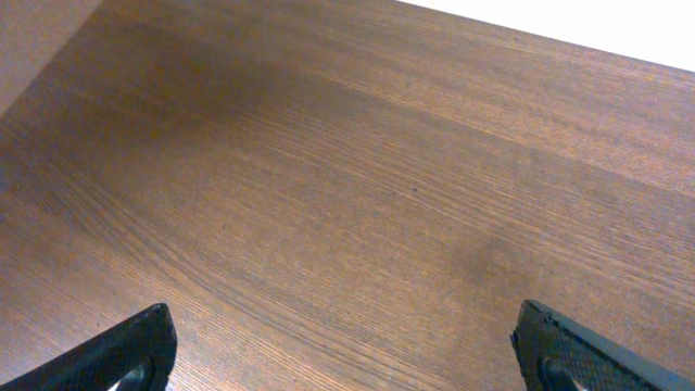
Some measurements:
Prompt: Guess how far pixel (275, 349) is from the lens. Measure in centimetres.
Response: Its depth is about 31.8 centimetres.

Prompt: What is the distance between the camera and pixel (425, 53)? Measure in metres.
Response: I'd say 0.423 metres.

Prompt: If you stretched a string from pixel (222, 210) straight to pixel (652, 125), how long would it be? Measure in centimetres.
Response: That's roughly 45.3 centimetres.

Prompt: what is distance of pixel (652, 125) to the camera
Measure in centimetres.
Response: That's 35.5 centimetres.

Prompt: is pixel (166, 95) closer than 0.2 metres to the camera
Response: no

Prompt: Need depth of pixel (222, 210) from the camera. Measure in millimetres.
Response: That's 375 millimetres.

